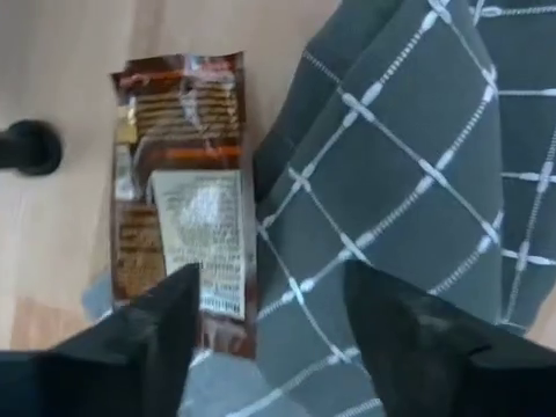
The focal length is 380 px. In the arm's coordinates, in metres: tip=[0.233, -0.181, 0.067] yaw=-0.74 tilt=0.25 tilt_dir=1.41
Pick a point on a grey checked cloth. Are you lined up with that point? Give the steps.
Grey checked cloth: at (488, 145)
Where the gripper would land: (276, 229)
Error right in the picture ≈ 0.078 m
Error up in the picture ≈ 0.039 m
Picture right, in the arm's axes = (cos(yaw), sin(yaw)) = (cos(-0.74), sin(-0.74)) = (0.738, -0.674)
Picture up, in the arm's axes = (-sin(yaw), cos(yaw)) = (0.674, 0.738)
Move = error right × picture right + error up × picture up = 0.078 × (0.738, -0.674) + 0.039 × (0.674, 0.738) = (0.084, -0.024) m
Target = tip + move = (0.233, -0.181) + (0.084, -0.024) = (0.317, -0.205) m
Distance to move = √(0.084² + (-0.024)²) = 0.087 m
Lined up (within 0.02 m)? 0.087 ≥ 0.02, so no
